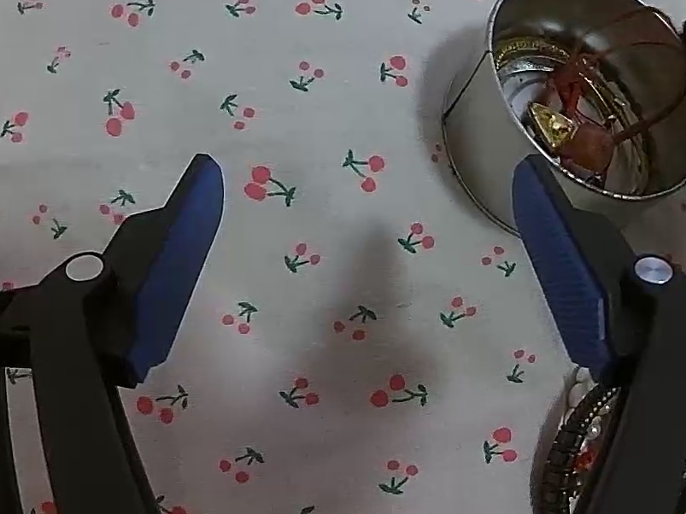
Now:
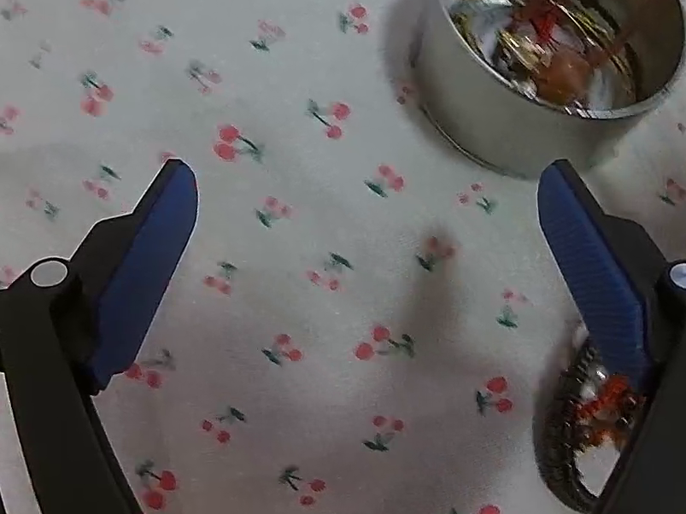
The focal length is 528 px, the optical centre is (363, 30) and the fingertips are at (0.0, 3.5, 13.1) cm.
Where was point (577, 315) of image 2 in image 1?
[572, 369]
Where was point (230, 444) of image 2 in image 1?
[248, 483]
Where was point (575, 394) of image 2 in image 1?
[575, 448]
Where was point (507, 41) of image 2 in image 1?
[534, 112]
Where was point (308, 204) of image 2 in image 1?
[337, 254]
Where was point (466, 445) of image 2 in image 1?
[472, 490]
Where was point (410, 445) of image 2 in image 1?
[421, 489]
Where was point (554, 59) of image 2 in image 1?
[578, 132]
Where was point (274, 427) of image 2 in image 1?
[292, 468]
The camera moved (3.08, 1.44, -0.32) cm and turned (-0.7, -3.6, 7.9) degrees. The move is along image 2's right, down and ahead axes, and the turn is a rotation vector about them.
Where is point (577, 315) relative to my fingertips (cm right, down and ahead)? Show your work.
Same point in image 1: (572, 369)
Lens distortion: too large to triangulate
Depth: about 14.8 cm
Right of the camera: about 7.2 cm
Down from the camera: about 9.6 cm
From the fingertips = (right, down, depth) - fingertips = (7.2, 9.6, 14.8) - (0.0, 3.5, 13.1) = (7.2, 6.1, 1.7) cm
Between the fingers? no
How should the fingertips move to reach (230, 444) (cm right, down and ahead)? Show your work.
Same point in image 1: (248, 483)
Lens distortion: too large to triangulate
Depth: about 11.8 cm
Right of the camera: about -4.0 cm
Down from the camera: about 12.4 cm
From the fingertips = (right, down, depth) - fingertips = (-4.0, 12.4, 11.8) - (0.0, 3.5, 13.1) = (-4.0, 8.9, -1.3) cm
Between the fingers? no
